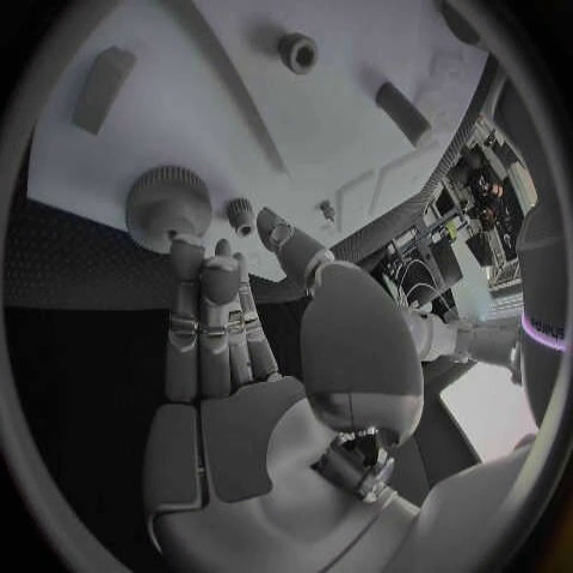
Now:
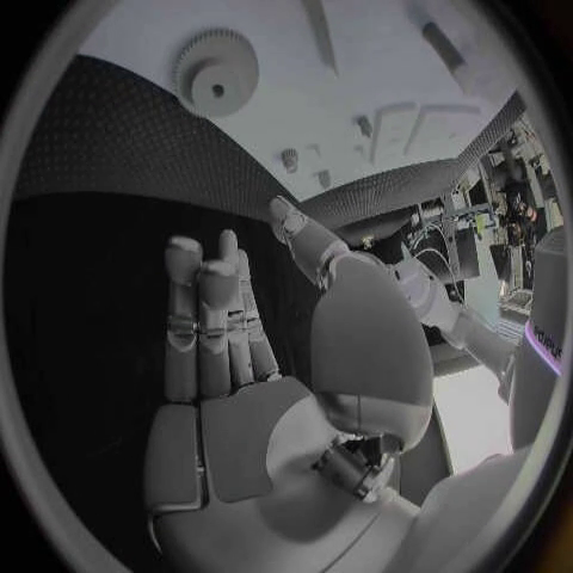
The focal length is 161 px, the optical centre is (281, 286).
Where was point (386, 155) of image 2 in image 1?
[352, 222]
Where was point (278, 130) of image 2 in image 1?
[243, 239]
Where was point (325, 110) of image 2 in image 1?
[285, 209]
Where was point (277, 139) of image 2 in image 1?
[243, 245]
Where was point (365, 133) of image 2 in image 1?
[329, 217]
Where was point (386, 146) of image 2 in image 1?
[351, 215]
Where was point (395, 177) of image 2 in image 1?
[365, 232]
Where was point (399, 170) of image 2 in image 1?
[367, 225]
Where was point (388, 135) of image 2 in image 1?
[351, 207]
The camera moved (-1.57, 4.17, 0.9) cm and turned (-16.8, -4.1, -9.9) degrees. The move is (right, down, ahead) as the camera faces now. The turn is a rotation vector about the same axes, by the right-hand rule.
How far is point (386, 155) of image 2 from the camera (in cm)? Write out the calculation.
Match in image 1: (352, 222)
Lens distortion: too large to triangulate
Estimated depth: about 20.2 cm
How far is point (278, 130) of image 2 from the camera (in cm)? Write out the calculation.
Match in image 1: (243, 239)
Lens distortion: too large to triangulate
Estimated depth: about 14.8 cm
